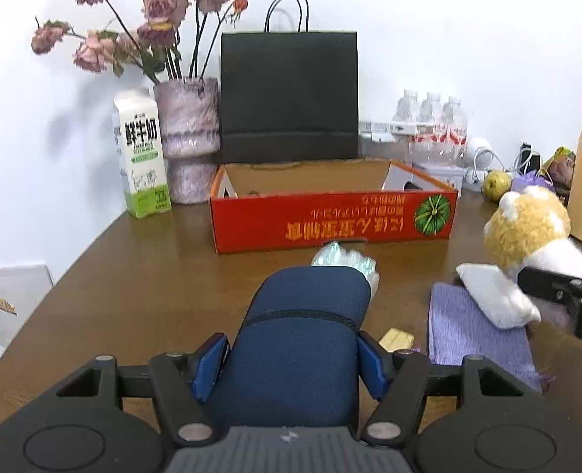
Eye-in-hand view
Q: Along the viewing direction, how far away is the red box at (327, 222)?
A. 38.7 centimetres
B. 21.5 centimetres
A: A. 38.7 centimetres
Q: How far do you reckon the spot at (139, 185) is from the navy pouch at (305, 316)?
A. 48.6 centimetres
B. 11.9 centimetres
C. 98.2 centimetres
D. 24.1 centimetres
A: A. 48.6 centimetres
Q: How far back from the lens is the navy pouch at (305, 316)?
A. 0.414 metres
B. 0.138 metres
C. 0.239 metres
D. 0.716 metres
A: B. 0.138 metres
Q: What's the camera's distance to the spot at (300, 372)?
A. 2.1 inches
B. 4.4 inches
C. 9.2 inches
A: B. 4.4 inches
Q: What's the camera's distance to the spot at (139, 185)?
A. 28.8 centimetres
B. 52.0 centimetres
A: B. 52.0 centimetres
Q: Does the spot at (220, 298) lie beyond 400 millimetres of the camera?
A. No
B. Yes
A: A. No
